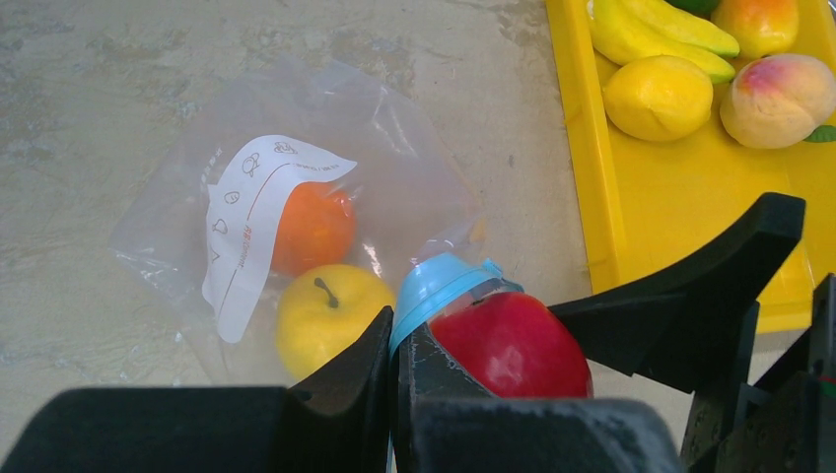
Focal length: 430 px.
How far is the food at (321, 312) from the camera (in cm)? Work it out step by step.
Actual size: about 7.0 cm
Edges: (277, 348), (372, 273)
Apparent size = sqrt((372 - 277)^2 + (348 - 273)^2) = 121 px
Depth = focal length * actual size / apparent size = 430 * 7.0 / 121 = 24.9 cm
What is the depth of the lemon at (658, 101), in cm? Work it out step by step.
Actual size: about 6.7 cm
Edges: (658, 56), (658, 141)
Apparent size = 141 - 56 = 85 px
Depth = focal length * actual size / apparent size = 430 * 6.7 / 85 = 33.9 cm
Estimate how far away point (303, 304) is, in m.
0.244
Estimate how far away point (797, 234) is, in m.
0.116
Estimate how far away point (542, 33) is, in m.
0.392
